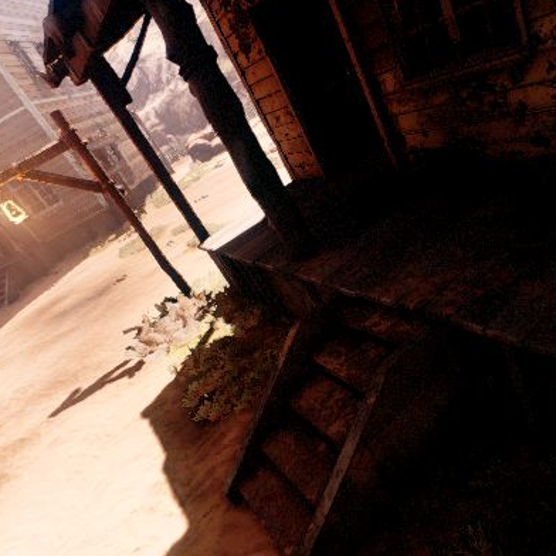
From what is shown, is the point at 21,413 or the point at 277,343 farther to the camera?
the point at 21,413

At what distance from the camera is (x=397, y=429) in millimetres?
2706

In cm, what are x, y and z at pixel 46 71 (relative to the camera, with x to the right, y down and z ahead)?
(-264, -235, 616)

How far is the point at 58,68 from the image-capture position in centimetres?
622

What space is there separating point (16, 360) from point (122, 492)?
24.7 ft

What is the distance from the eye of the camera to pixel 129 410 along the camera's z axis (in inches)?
240

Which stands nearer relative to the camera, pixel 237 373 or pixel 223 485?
pixel 223 485

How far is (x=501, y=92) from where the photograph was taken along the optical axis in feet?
12.3

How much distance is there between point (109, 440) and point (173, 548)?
7.80ft

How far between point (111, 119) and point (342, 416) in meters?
24.3

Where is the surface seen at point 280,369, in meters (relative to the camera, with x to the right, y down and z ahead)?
(0.04, 0.75, 3.62)

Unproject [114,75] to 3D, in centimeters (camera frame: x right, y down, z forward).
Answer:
(-203, -254, 664)

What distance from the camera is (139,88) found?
139 feet

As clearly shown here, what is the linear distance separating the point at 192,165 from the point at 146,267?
13.9m

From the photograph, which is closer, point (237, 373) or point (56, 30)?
point (56, 30)

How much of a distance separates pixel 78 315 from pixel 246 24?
26.4 ft

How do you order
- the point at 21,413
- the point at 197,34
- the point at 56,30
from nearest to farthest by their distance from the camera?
the point at 197,34
the point at 56,30
the point at 21,413

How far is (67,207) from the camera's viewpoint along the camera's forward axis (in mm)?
19772

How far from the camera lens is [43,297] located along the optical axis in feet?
51.3

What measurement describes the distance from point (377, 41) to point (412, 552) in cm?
444

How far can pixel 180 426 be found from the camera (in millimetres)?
5136

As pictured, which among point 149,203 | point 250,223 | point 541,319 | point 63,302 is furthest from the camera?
point 149,203

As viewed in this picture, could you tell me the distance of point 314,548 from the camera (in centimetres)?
255
